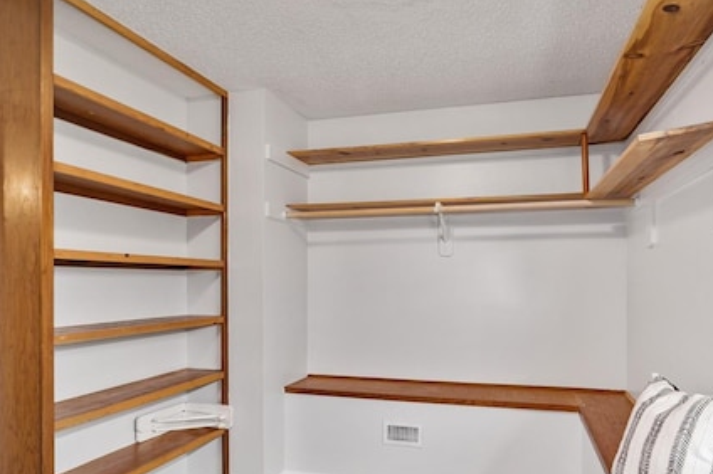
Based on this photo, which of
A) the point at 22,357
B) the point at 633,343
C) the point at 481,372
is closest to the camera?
the point at 22,357

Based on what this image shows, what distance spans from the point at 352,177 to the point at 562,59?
5.03ft

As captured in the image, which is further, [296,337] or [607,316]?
[296,337]

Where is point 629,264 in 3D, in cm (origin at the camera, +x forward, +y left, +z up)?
(231, -163, -16)

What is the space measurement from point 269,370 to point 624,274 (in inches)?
88.4

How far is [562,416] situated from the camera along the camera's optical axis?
213 cm

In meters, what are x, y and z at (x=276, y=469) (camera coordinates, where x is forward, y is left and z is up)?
(2.67, 0.48, -1.46)

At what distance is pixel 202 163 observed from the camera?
2.93 meters

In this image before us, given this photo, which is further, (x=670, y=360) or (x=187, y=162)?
(x=187, y=162)

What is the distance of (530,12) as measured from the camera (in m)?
1.81

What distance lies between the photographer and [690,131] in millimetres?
1237

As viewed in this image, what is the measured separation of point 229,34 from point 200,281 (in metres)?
1.44

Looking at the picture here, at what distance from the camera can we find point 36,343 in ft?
5.85

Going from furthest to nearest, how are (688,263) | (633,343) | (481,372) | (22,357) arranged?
(481,372) → (633,343) → (22,357) → (688,263)

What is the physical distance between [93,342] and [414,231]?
1855mm

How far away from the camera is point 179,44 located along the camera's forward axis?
7.74 feet

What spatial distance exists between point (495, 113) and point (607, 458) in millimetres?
2107

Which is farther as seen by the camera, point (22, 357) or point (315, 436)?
point (315, 436)

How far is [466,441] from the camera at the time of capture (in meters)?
2.33

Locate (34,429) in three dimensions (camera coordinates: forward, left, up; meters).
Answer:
(1.76, 1.17, -0.73)

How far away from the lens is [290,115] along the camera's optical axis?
3.02 meters

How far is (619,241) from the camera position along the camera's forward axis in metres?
2.41

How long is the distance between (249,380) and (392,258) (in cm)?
117
